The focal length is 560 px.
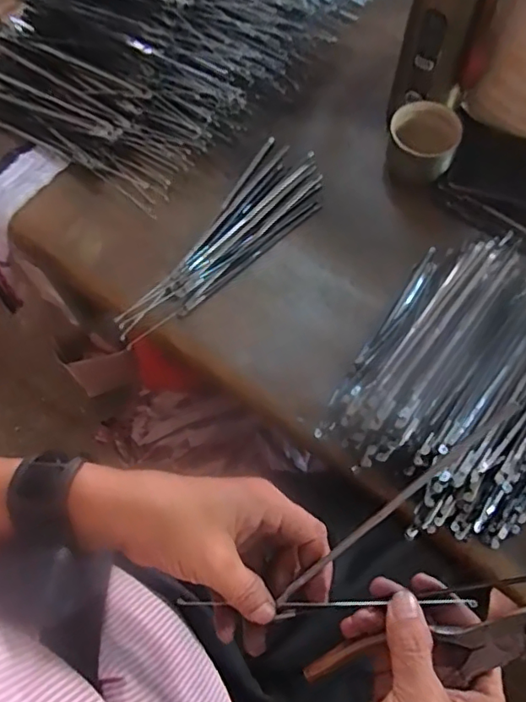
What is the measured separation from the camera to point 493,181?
1.950ft

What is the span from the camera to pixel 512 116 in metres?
0.55

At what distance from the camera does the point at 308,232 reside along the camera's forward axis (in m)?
0.54

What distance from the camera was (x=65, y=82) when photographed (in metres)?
0.58

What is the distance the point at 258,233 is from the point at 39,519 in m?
0.33

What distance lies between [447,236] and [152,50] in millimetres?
318

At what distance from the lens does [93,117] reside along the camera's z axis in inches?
22.38

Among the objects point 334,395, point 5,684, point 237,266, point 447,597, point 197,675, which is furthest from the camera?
point 237,266

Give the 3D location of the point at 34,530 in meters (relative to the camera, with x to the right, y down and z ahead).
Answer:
(-0.124, 0.099, 0.299)

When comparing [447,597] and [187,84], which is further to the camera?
[187,84]

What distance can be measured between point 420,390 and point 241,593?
0.20 meters

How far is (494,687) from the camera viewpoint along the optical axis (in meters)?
0.28

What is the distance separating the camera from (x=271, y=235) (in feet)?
1.76

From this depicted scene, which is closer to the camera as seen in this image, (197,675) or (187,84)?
(197,675)

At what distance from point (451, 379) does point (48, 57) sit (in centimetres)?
49.0

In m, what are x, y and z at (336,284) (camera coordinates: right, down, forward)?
(0.068, -0.057, 0.517)

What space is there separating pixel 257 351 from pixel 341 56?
1.142ft

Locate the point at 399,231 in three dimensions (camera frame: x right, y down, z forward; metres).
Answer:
(0.131, -0.110, 0.544)

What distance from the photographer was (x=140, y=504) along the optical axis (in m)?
0.29

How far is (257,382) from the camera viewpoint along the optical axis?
0.47 m

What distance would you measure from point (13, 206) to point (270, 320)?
10.85 inches

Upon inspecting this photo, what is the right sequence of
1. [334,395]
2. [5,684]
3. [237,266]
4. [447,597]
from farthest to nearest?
[237,266]
[334,395]
[447,597]
[5,684]

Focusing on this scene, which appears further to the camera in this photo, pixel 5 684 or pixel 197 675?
pixel 197 675
